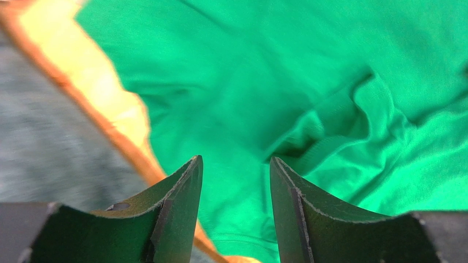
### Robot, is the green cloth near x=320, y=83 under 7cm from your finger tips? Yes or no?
no

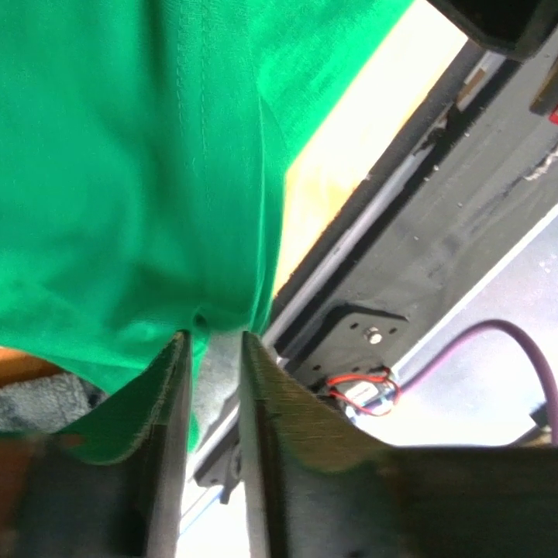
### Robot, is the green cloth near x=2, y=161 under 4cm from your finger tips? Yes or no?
no

